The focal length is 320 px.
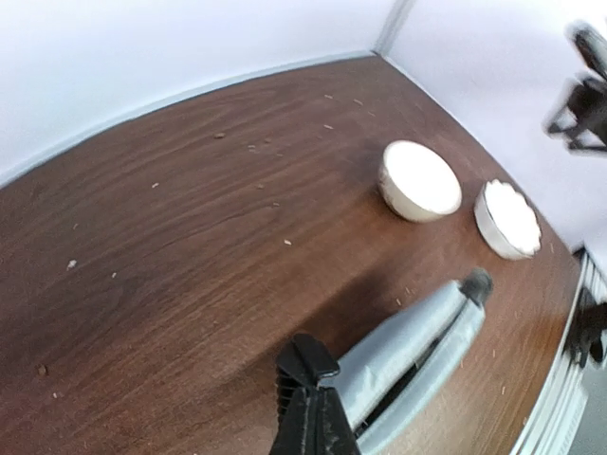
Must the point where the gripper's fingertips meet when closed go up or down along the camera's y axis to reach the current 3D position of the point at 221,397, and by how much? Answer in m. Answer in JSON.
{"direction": "down", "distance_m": 0.100}

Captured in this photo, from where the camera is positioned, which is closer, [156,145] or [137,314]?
[137,314]

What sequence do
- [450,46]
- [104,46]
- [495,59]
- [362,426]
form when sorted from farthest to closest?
[450,46] → [495,59] → [104,46] → [362,426]

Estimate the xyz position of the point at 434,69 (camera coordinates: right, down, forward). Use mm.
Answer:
(299, -407, 665)

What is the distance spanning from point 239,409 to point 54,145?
426 mm

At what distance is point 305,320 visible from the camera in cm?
33.2

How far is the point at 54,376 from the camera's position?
8.84 inches

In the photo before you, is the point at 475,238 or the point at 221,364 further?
the point at 475,238

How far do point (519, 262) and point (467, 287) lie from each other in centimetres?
28.4

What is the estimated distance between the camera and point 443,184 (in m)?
0.42

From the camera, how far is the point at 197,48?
41.2cm

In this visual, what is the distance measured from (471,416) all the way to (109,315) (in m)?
0.43

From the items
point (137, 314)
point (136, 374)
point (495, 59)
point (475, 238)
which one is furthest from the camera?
point (495, 59)

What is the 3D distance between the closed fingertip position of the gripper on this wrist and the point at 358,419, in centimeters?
13.8

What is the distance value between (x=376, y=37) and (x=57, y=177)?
2.434ft

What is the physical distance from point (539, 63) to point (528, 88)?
0.06 m

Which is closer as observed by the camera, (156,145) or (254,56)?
(156,145)

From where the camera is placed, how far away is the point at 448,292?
282mm

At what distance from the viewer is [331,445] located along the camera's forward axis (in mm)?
63

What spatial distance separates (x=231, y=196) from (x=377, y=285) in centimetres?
20.7

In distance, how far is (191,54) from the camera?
16.30 inches

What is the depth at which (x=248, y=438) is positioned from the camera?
25.8 centimetres

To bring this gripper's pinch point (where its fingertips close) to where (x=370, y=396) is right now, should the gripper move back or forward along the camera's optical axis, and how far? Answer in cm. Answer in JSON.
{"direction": "forward", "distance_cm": 12.4}

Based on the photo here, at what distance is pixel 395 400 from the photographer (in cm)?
22.1

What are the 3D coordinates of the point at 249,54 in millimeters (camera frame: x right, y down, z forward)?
(-109, -321, 493)

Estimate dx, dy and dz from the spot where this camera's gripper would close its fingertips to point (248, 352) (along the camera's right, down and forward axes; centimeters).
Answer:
(-6.5, 6.1, 20.6)

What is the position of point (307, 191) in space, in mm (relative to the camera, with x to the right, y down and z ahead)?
(-5, -61, 417)
